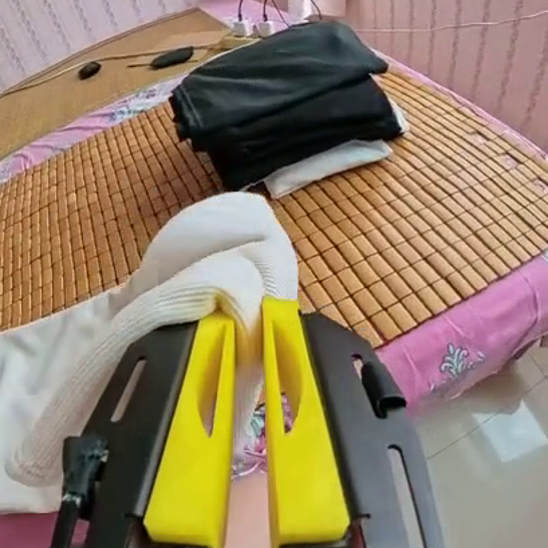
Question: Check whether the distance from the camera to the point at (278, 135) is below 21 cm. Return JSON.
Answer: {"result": false}

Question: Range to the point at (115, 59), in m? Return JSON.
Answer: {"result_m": 1.187}

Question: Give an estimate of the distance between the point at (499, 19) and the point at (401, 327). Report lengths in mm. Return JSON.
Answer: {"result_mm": 1180}

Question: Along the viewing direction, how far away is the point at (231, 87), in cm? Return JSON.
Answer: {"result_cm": 50.1}

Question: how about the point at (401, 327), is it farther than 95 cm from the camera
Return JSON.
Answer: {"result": false}

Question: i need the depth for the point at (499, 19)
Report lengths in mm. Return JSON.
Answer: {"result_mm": 934}

